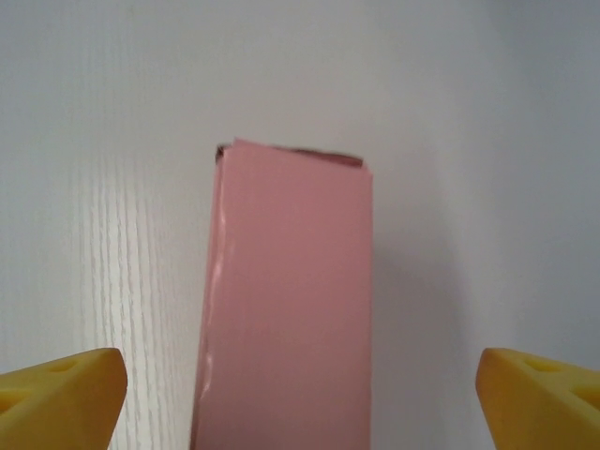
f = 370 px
**The spot at pixel (186, 90) from the spot at pixel (242, 272), distance in cm? Answer in JSON.**
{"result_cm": 16.7}

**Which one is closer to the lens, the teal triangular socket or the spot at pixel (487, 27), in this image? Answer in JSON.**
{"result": null}

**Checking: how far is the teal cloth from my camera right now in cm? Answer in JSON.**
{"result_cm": null}

**Which sits further from the lens, the spot at pixel (276, 366) or the spot at pixel (417, 381)? Answer in JSON.**
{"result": "spot at pixel (417, 381)"}

